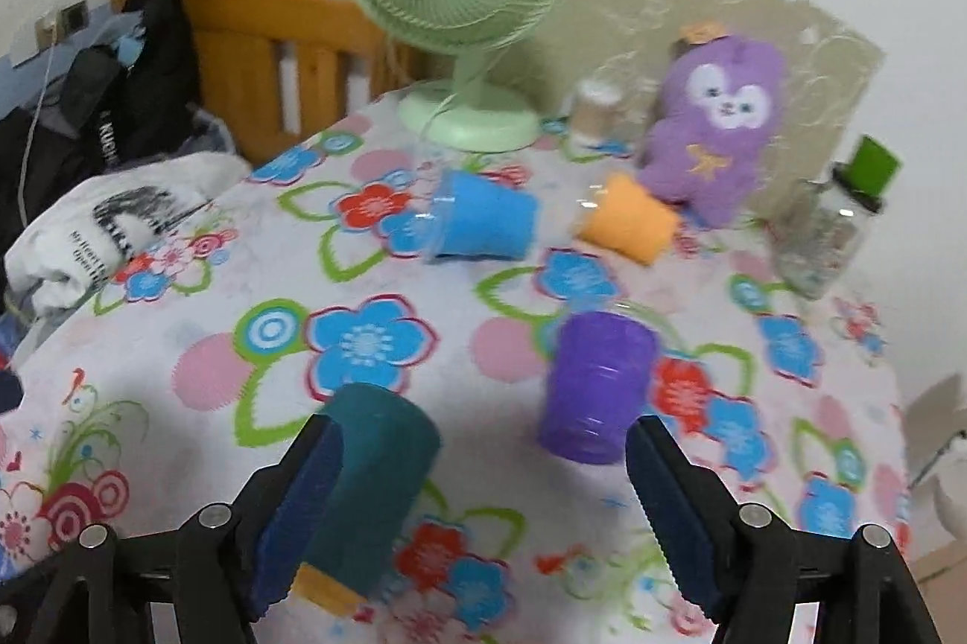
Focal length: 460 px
Prompt: How far does the purple cup extend at its longest?
A: 88 mm
B: 49 mm
Response: A

Prompt: How wide is the purple cup, so I know how far to open the claw?
A: 57 mm
B: 28 mm
Response: A

Prompt: Which sits further from the lens, the purple plush toy or the green lid?
A: the purple plush toy
B: the green lid
Response: A

